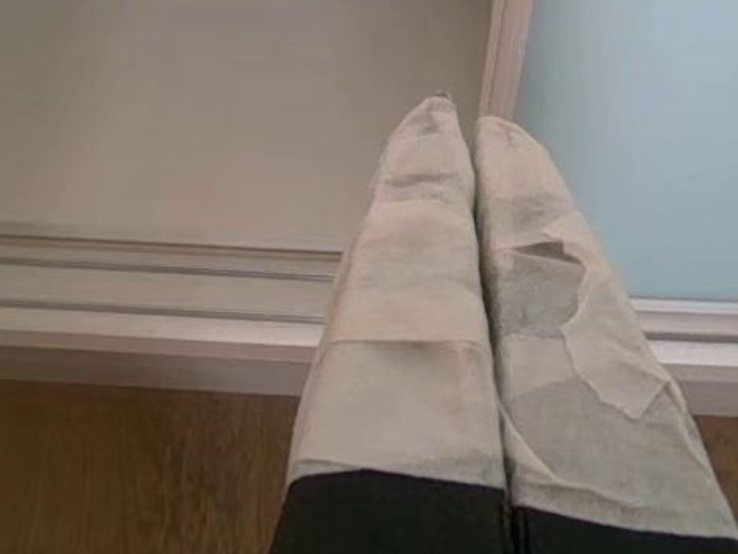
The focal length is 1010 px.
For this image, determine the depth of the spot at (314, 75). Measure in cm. roughly 95.5 cm
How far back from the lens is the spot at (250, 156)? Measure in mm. roughly 895 mm
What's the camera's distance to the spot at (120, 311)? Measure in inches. roughly 32.1 in
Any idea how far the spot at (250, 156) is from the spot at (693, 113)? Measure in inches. roughly 16.3 in
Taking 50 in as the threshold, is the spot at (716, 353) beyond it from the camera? nope
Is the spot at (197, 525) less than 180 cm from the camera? yep
